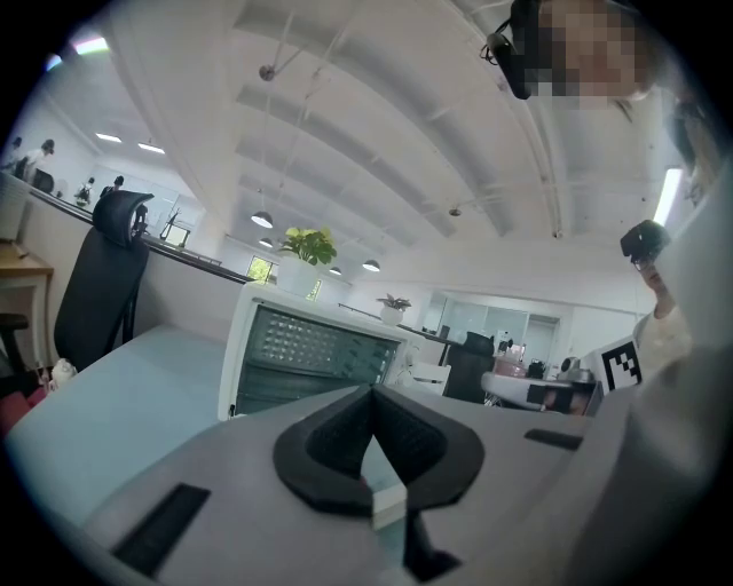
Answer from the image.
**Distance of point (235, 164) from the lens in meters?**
2.60 m

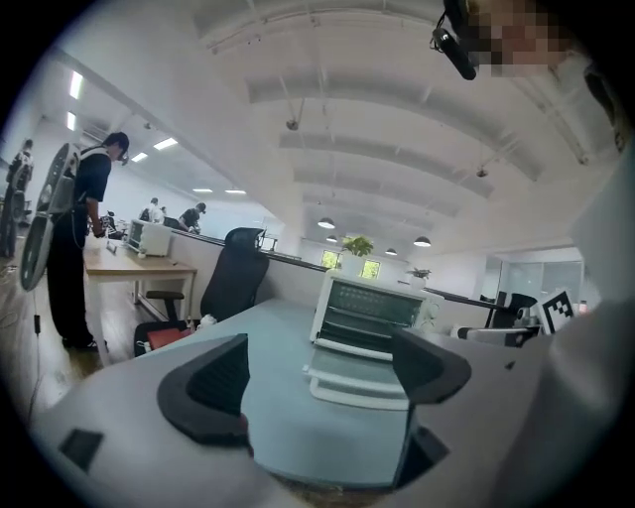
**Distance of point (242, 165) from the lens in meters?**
2.47 m

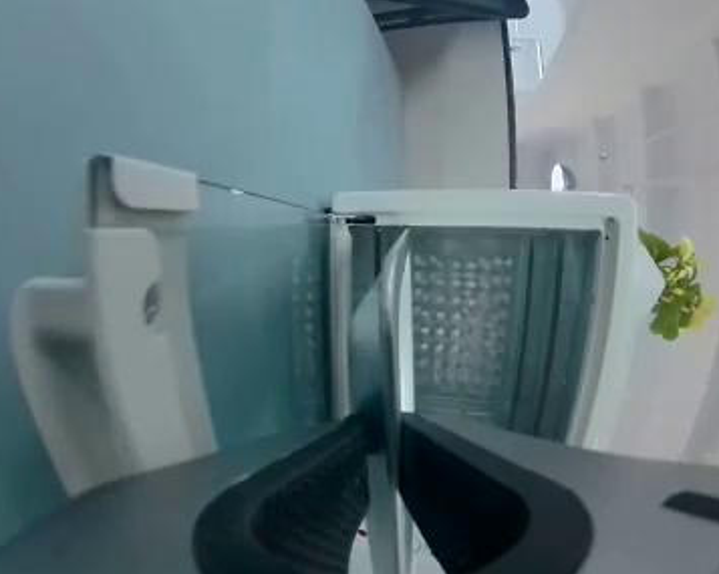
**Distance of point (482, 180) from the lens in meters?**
0.58 m

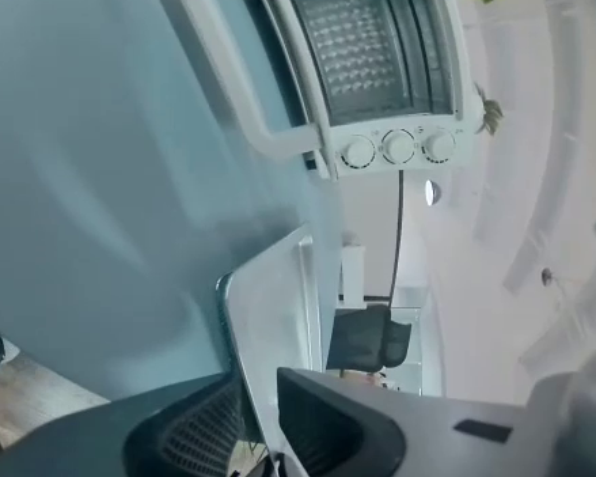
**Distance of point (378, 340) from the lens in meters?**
1.19 m

